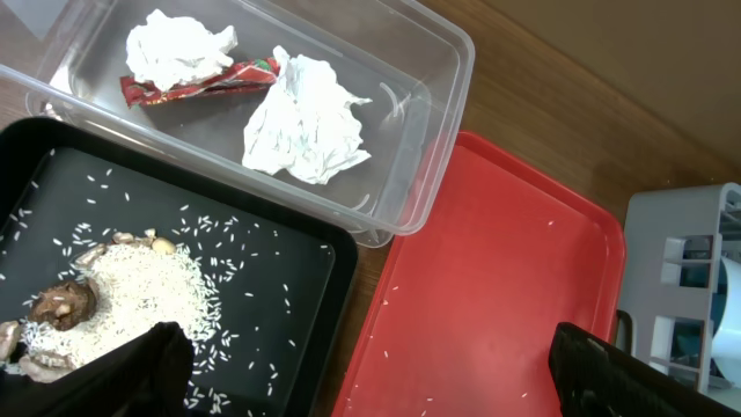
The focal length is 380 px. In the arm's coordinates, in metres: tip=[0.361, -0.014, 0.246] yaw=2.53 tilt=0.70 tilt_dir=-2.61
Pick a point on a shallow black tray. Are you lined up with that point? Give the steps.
Shallow black tray: at (305, 249)
Where the gripper would land if lowered straight down: (273, 292)
Gap right in the image ≈ 0.027 m
Gap up in the image ≈ 0.038 m
Image right, in the arm's axes = (cos(yaw), sin(yaw)) = (cos(2.53), sin(2.53)) = (-0.819, 0.574)
Image up, in the arm's axes = (-sin(yaw), cos(yaw)) = (-0.574, -0.819)
Move = gap right × image right + gap up × image up = 0.027 × (-0.819, 0.574) + 0.038 × (-0.574, -0.819) = (-0.044, -0.016) m
New position = tip + move = (0.361, -0.014) + (-0.044, -0.016) = (0.317, -0.030) m
Length of the move = √((-0.044)² + (-0.016)²) = 0.047 m
Lined up (within 0.02 m)? 0.047 ≥ 0.02, so no
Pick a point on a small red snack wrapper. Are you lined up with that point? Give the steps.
Small red snack wrapper: at (250, 75)
Where the gripper would land if lowered straight down: (273, 292)
Gap right in the image ≈ -0.032 m
Gap up in the image ≈ 0.185 m
Image right, in the arm's axes = (cos(yaw), sin(yaw)) = (cos(2.53), sin(2.53)) = (-0.819, 0.574)
Image up, in the arm's axes = (-sin(yaw), cos(yaw)) = (-0.574, -0.819)
Move = gap right × image right + gap up × image up = -0.032 × (-0.819, 0.574) + 0.185 × (-0.574, -0.819) = (-0.080, -0.170) m
New position = tip + move = (0.361, -0.014) + (-0.080, -0.170) = (0.281, -0.184) m
Length of the move = √((-0.080)² + (-0.170)²) = 0.188 m
Lined up (within 0.02 m)? 0.188 ≥ 0.02, so no
